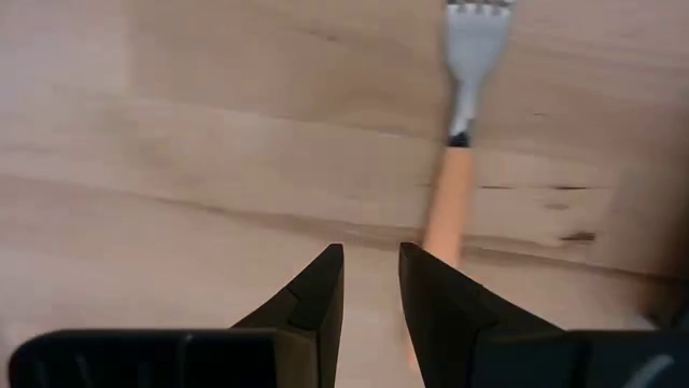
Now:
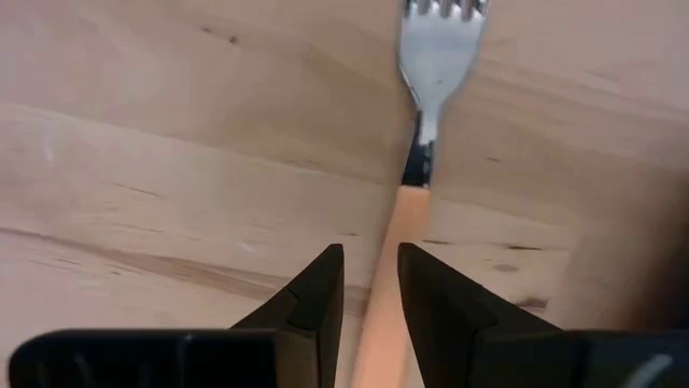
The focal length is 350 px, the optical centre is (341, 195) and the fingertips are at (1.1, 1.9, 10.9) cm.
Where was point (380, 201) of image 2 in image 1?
[432, 156]
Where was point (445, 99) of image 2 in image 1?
[479, 78]
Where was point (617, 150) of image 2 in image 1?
[647, 97]
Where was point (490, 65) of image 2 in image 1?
[528, 36]
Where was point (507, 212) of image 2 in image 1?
[553, 158]
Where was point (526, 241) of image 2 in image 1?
[573, 182]
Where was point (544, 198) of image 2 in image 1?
[585, 144]
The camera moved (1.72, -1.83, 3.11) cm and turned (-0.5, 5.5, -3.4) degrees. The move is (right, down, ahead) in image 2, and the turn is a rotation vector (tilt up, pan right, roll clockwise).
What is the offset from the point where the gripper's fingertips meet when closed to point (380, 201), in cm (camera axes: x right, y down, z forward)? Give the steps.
Same point in image 1: (432, 156)
Lens distortion: small
Corrected for the turn = (432, 156) rotated by (0.5, -5.5, 3.4) degrees = (399, 158)
Shift in y = 158 - 201 = -43 px
Pixels from centre = 158 - 195 = -37 px
Depth = (focal length * move down - pixels from centre * move ahead) / shift = (350 * (-1.83) - (-37) * 3.11) / (-43) = (-640.5 - (-115.07)) / (-43) = -525.43 / (-43) = 12.2 cm
Right of the camera = (x - centre x) * depth / focal length = (380 - 341) * 12.2 / 350 = 1.4 cm
Down from the camera = (y - centre y) * depth / focal length = (201 - 195) * 12.2 / 350 = 0.2 cm
From the fingertips = (right, down, depth) - fingertips = (1.4, 0.2, 12.2) - (1.1, 1.9, 10.9) = (0.3, -1.7, 1.3) cm
Between the fingers? no
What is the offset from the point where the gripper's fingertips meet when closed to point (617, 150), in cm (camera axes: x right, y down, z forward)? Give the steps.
Same point in image 1: (647, 97)
Lens distortion: small
Corrected for the turn = (647, 97) rotated by (0.5, -5.5, 3.4) degrees = (598, 117)
Shift in y = 117 - 150 = -33 px
Pixels from centre = 117 - 195 = -78 px
Depth = (focal length * move down - pixels from centre * move ahead) / shift = (350 * (-1.83) - (-78) * 3.11) / (-33) = (-640.5 - (-242.58)) / (-33) = -397.92 / (-33) = 12.1 cm
Right of the camera = (x - centre x) * depth / focal length = (617 - 341) * 12.1 / 350 = 9.5 cm
Down from the camera = (y - centre y) * depth / focal length = (150 - 195) * 12.1 / 350 = -1.6 cm
From the fingertips = (right, down, depth) - fingertips = (9.5, -1.6, 12.1) - (1.1, 1.9, 10.9) = (8.4, -3.5, 1.2) cm
Between the fingers? no
